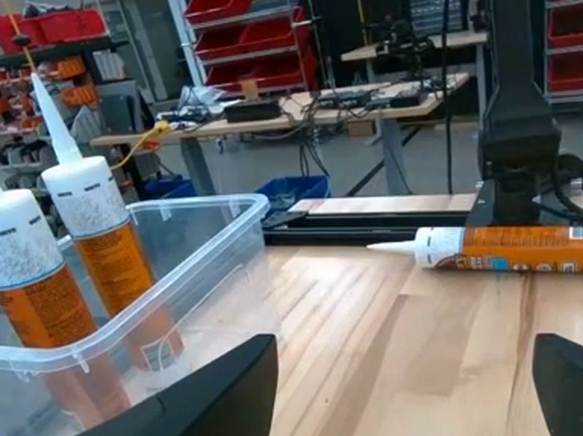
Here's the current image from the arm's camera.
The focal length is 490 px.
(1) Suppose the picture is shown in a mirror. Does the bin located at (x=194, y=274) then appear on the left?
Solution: no
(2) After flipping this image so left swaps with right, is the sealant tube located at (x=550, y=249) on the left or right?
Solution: left
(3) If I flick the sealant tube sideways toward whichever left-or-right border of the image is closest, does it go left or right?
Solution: right
